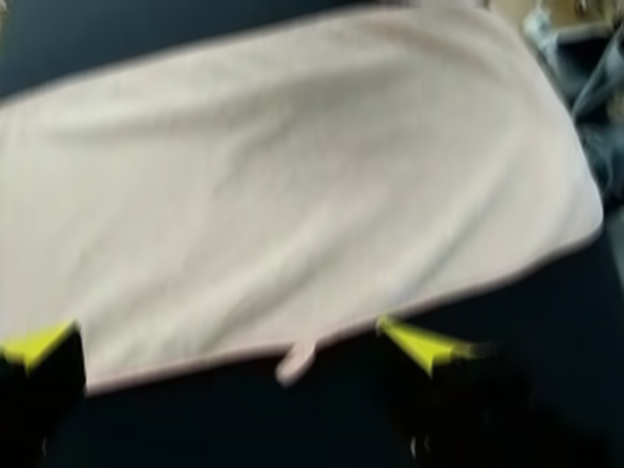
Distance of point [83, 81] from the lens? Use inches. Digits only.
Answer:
14.8
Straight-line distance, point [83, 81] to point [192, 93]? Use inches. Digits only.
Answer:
5.5
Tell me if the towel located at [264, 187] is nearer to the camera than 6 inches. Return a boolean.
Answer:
False
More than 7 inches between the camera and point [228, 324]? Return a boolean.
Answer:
True
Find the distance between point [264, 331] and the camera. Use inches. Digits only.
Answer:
12.5
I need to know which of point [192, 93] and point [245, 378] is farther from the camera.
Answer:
point [192, 93]
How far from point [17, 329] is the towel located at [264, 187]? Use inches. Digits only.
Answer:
11.0
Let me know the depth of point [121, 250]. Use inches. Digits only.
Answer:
13.0
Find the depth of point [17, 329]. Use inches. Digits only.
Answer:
11.8
